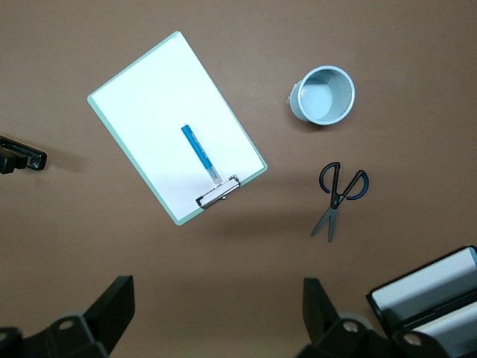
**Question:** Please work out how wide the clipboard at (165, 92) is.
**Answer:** My estimate is 221 mm.

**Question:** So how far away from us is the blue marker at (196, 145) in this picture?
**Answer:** Maybe 550 mm.

